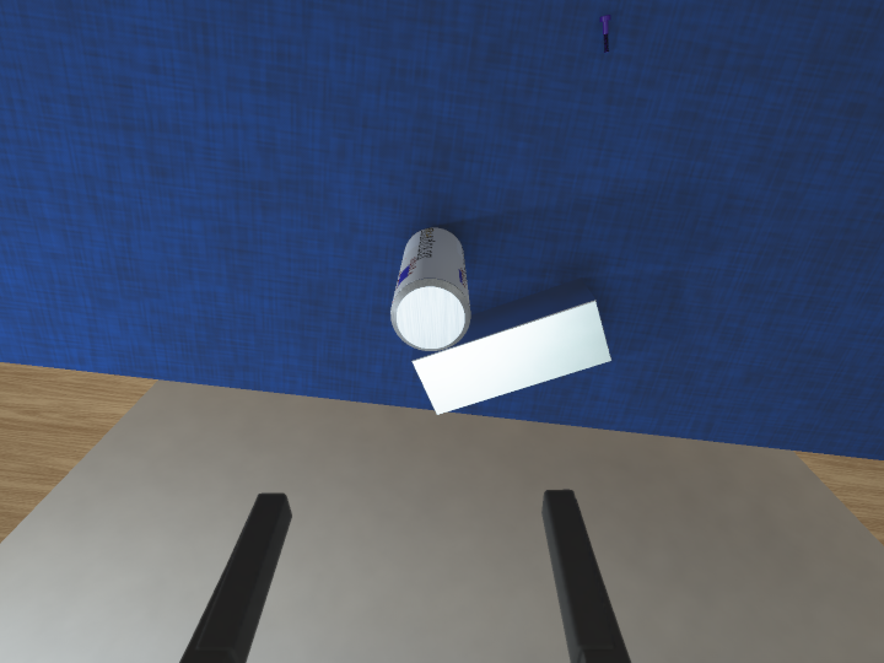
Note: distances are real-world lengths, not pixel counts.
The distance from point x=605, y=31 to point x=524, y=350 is 0.25 metres.
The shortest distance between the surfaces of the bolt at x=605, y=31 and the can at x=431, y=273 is 0.18 metres.
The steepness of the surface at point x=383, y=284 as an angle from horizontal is 0 deg.
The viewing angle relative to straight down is 26 deg.
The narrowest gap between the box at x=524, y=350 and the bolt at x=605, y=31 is 0.18 metres.
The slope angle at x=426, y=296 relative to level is 0 deg.
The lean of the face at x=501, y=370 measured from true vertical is 90 deg.
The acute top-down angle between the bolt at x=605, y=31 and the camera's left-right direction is 79 deg.
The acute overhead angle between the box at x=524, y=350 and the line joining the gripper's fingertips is 19 deg.
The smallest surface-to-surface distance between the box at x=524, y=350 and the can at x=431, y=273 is 0.04 metres.
